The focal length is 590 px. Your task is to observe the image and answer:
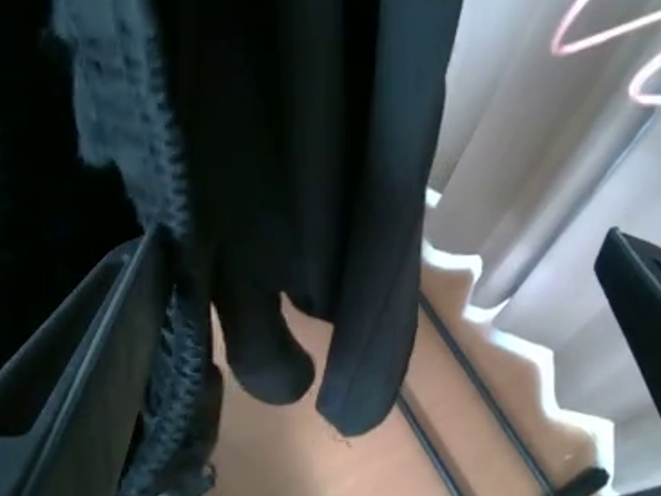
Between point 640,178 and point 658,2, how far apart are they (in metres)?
0.217

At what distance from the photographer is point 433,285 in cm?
136.6

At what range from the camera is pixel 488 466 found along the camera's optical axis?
116.2 centimetres

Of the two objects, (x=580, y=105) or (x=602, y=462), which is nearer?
(x=580, y=105)

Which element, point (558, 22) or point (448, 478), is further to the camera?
point (448, 478)

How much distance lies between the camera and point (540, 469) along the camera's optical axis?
116.3 cm

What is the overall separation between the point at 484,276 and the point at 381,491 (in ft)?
1.718

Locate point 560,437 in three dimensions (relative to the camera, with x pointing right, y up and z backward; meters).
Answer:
(0.478, -0.394, -1.203)

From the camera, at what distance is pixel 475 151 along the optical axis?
1.108 metres

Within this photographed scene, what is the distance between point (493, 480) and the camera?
1148mm

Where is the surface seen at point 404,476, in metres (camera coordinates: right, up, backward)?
(0.146, -0.452, -1.145)

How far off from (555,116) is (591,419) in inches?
25.60

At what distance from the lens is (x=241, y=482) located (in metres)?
1.122

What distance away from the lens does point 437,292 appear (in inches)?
53.40

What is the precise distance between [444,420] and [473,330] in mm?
223

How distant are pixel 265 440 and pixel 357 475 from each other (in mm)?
195

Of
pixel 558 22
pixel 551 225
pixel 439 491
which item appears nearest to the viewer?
pixel 558 22

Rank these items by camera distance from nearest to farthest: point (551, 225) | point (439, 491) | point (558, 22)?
point (558, 22) → point (551, 225) → point (439, 491)

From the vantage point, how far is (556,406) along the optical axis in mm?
1239

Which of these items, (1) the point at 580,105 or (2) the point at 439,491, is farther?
(2) the point at 439,491

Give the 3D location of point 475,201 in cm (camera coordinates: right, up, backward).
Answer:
(29.9, 9.5, -122.9)

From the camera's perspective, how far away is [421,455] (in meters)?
1.168

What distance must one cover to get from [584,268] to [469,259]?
392 millimetres
